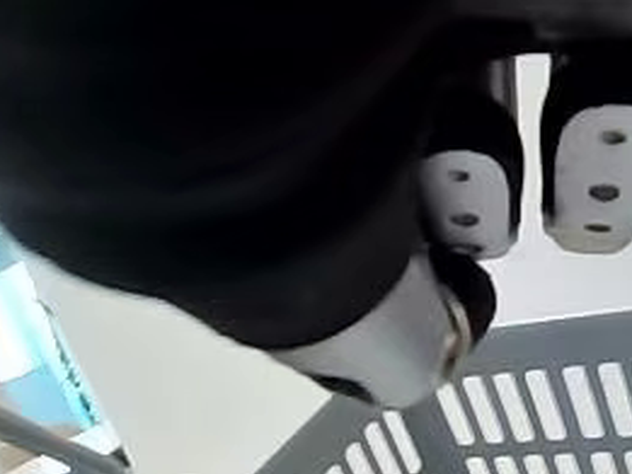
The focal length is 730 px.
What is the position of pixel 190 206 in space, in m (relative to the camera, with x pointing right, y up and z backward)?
(-0.012, 0.003, -0.076)

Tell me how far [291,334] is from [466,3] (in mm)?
45

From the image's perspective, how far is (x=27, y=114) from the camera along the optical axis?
0.07m

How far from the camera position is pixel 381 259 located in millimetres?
88

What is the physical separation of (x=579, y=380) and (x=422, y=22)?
9.92 inches

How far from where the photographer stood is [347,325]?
9.4 cm

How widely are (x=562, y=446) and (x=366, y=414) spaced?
3.34 inches

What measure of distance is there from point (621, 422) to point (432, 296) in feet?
0.70

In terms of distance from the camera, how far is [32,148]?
7.1 centimetres

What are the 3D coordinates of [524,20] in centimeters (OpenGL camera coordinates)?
(2.1, 2.2, -7.3)

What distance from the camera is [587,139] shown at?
0.09 meters

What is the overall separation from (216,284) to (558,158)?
0.150 feet

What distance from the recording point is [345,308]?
0.09 meters

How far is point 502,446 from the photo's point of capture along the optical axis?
12.53 inches

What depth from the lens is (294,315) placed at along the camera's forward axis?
0.09 metres

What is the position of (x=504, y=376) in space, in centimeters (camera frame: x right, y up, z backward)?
(8.0, -5.9, -30.0)

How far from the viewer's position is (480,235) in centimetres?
10.5
